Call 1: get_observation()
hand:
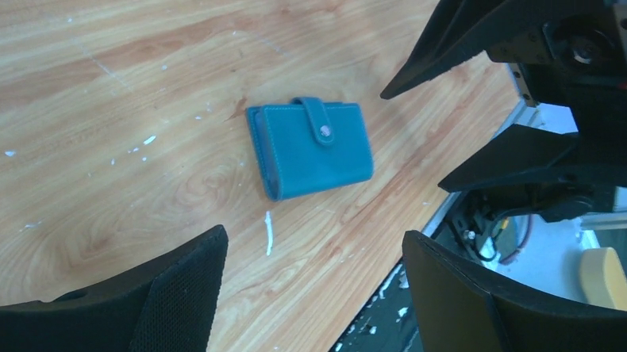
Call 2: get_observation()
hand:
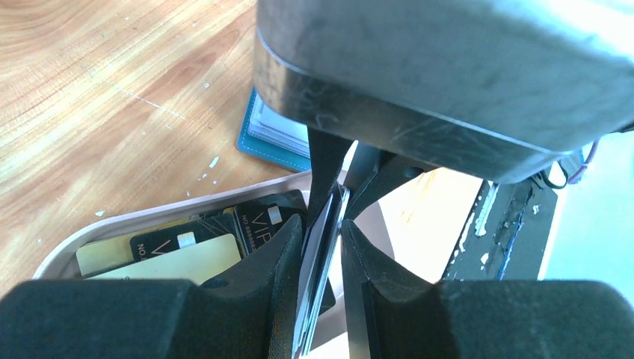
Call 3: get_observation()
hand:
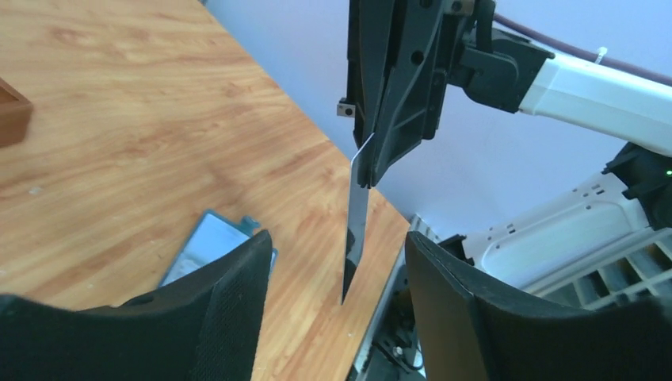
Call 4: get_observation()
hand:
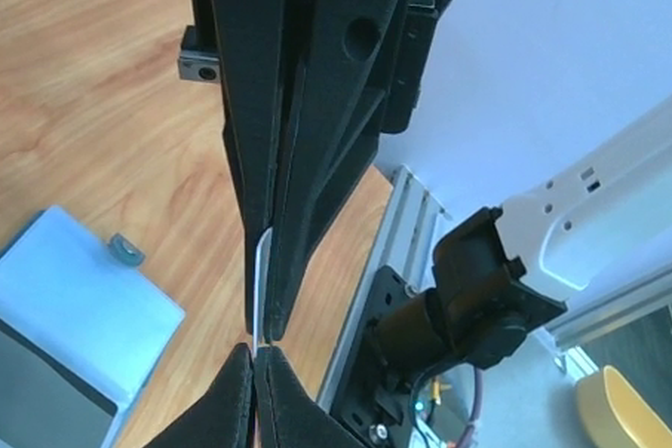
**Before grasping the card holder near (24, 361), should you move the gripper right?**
No.

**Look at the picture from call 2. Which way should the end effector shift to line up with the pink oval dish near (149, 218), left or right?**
Left!

